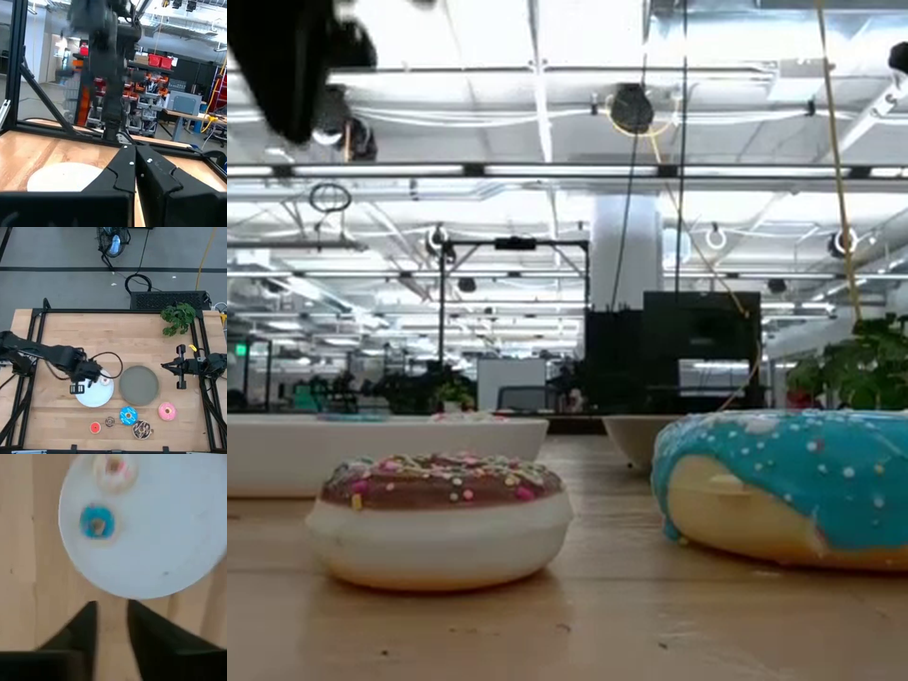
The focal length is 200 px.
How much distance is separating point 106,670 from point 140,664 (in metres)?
0.31

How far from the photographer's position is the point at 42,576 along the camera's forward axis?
0.30m

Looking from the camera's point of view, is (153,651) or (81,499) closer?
(153,651)

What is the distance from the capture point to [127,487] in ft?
0.84

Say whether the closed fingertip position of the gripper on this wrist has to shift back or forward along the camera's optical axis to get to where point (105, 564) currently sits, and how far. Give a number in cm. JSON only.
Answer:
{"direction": "forward", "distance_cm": 17.4}

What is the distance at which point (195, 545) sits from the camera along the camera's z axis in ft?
0.91

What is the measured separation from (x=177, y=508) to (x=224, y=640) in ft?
0.76

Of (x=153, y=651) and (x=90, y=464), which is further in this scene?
(x=90, y=464)

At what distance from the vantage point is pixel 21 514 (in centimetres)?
27.8

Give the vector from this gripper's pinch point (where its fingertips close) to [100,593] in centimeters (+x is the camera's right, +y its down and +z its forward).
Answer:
(-1.8, 1.9, 20.3)

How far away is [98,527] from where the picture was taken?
258mm

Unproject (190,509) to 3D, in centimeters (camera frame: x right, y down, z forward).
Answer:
(9.5, -7.2, 26.5)

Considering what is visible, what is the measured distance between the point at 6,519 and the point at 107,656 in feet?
0.90

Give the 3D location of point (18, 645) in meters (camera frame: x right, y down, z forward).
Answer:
(-0.173, 0.142, 0.352)

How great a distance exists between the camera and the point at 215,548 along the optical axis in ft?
0.92

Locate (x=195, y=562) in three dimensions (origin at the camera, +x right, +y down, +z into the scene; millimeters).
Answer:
(108, -6, 287)

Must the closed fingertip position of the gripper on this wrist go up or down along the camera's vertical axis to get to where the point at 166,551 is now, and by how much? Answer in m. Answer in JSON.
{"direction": "up", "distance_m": 0.042}

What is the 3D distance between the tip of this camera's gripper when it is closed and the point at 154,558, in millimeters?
186

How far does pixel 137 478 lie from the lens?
0.25 meters

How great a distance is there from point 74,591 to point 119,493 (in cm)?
15.6

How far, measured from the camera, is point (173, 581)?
292 mm

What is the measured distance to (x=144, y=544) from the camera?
0.28 metres

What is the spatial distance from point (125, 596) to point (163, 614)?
0.271 feet

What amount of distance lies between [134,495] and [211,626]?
239mm

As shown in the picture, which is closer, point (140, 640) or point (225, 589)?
point (140, 640)
